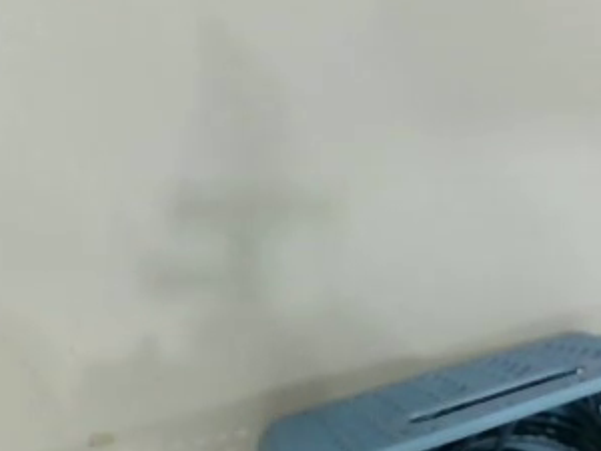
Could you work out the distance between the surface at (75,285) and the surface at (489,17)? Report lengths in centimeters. 26.1 centimeters.
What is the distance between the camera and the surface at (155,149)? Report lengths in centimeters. 35.6 centimeters.
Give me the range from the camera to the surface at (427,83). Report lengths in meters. 0.378 meters.
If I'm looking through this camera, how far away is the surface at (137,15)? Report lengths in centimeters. 35.7 centimeters.
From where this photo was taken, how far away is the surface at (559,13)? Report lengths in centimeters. 39.2 centimeters.
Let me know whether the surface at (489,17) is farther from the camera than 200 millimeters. Yes.
